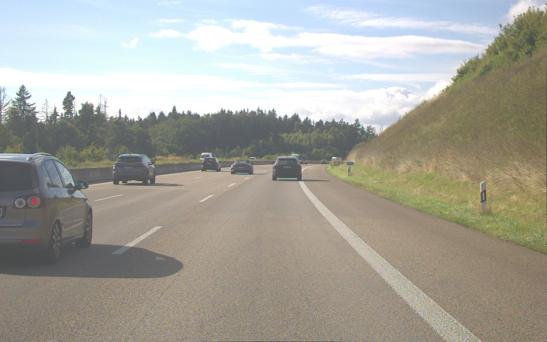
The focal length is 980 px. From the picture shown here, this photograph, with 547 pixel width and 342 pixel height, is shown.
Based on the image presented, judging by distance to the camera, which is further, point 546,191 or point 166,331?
point 546,191

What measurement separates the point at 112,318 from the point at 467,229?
12756mm

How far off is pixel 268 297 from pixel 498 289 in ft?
9.35

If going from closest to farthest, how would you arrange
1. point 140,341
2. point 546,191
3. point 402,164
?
point 140,341 → point 546,191 → point 402,164

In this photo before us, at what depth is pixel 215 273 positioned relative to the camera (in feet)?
42.3

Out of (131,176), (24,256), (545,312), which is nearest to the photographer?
(545,312)

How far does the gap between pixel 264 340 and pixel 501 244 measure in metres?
10.1

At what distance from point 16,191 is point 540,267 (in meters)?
7.29

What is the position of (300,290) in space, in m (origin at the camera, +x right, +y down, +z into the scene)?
(0.33, 1.40, 11.25)

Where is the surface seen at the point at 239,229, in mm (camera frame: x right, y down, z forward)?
(-672, 1289, 20438)

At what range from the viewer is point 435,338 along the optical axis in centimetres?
841

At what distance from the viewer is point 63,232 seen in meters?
13.6

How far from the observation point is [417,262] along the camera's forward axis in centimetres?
1452

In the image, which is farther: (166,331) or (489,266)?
(489,266)

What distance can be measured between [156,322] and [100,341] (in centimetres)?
109

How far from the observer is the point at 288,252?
15.8 metres

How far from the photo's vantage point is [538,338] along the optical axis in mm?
8343

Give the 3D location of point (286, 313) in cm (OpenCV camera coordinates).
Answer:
(15, 143, 965)

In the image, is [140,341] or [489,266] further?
[489,266]

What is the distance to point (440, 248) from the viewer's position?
55.2 feet

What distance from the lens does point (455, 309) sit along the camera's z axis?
1002cm

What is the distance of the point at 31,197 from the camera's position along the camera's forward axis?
11.8 meters

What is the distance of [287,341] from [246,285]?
374 centimetres
